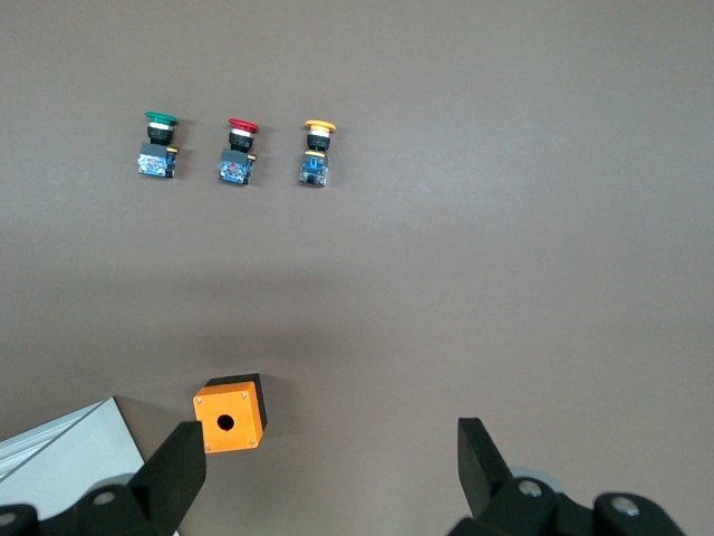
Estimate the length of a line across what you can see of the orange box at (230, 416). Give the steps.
Real span ≈ 9.1 cm
Opposite edges: (225, 378), (235, 448)
Apparent span = √((235 - 225)² + (448 - 378)²) = 71 px
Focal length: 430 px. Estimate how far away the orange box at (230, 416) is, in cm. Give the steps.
Depth = focal length × real span / apparent span = 430 × 9.1 / 71 = 55.1 cm
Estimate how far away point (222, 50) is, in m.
0.548
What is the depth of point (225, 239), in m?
0.579
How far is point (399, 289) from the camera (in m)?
0.589
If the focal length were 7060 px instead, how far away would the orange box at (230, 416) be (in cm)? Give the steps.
Depth = focal length × real span / apparent span = 7060 × 9.1 / 71 = 904.9 cm
